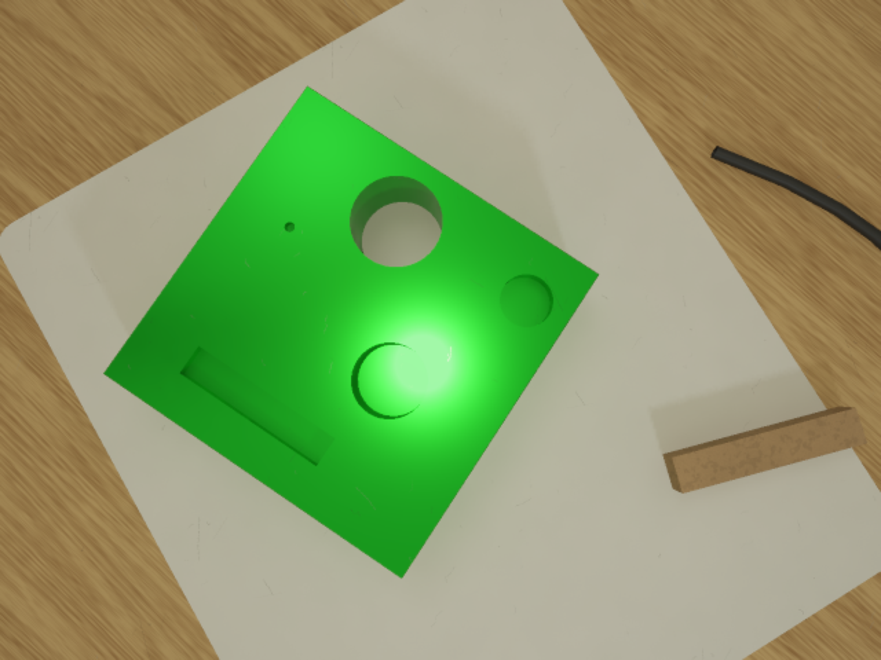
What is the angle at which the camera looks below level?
85°
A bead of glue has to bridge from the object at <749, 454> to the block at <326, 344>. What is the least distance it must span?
7.6 centimeters
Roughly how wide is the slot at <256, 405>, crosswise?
1.3 centimeters
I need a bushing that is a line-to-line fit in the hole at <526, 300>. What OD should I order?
2.2 centimeters
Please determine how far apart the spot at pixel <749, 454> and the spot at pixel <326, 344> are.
19.5 centimeters
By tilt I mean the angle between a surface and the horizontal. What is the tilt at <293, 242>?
0°
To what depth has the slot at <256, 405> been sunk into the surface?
0.4 centimeters
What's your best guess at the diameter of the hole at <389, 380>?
3.2 centimeters
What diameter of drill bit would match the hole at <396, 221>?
3.9 centimeters
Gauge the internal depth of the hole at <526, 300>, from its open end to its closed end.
0.8 centimeters
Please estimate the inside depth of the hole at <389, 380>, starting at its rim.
2.0 centimeters
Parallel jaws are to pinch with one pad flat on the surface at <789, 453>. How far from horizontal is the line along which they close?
90°
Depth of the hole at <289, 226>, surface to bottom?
0.4 centimeters
